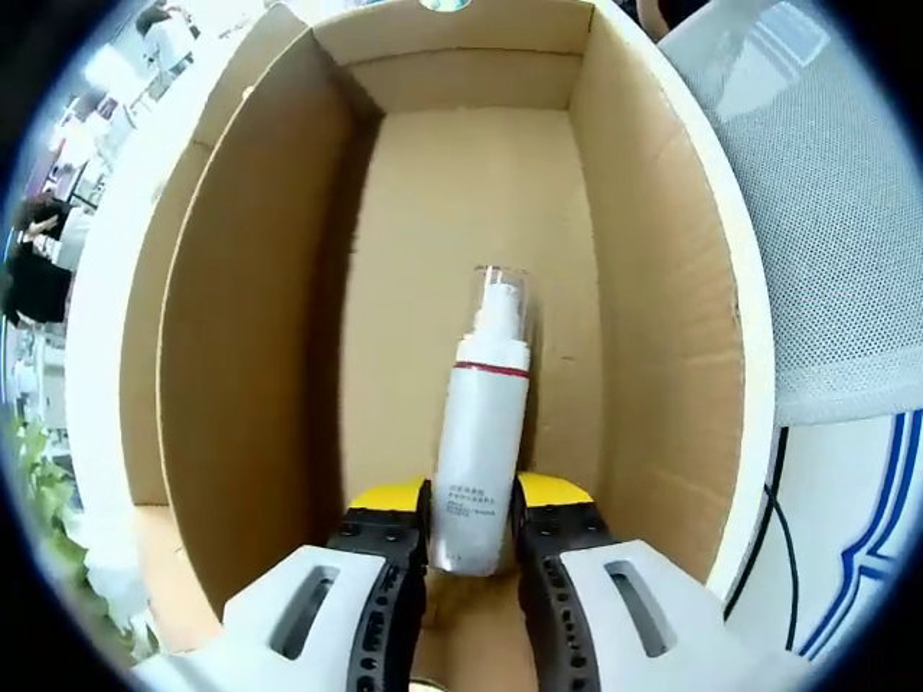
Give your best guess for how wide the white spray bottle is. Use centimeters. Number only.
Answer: 2.9
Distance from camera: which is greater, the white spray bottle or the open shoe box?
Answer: white spray bottle
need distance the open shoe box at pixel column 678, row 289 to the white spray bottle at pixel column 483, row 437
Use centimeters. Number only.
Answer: 8.0
